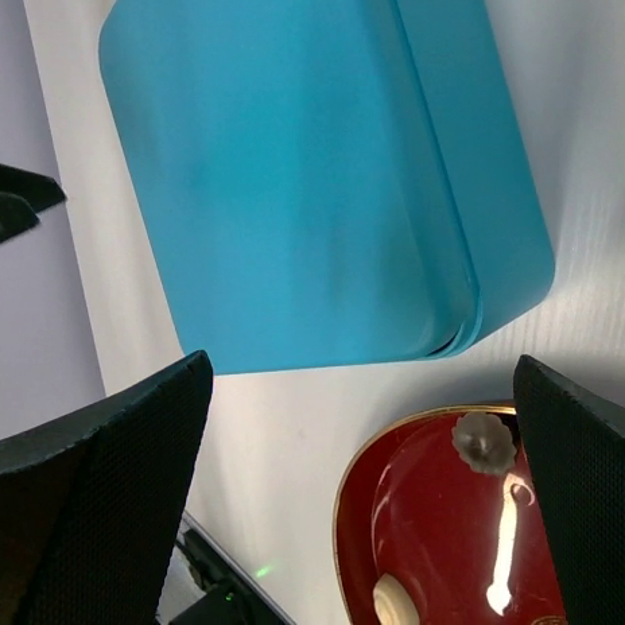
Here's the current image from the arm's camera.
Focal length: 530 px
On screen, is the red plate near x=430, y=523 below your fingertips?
yes
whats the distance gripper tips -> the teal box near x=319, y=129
approximately 78mm
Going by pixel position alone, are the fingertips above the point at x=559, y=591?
yes
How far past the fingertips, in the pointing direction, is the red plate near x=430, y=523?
approximately 9mm
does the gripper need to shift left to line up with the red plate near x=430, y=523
no
